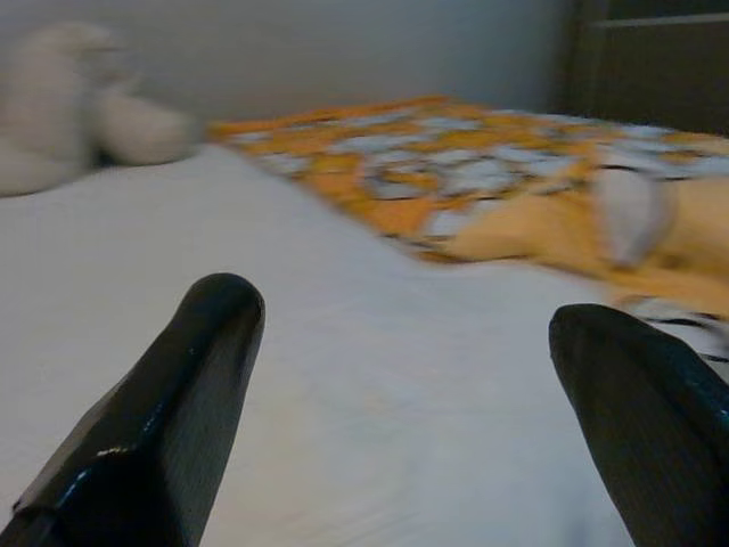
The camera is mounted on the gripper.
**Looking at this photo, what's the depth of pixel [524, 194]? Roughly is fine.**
Approx. 587 mm

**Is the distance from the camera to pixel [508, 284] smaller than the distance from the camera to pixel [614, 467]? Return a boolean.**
False

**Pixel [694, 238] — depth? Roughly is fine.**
Approx. 443 mm

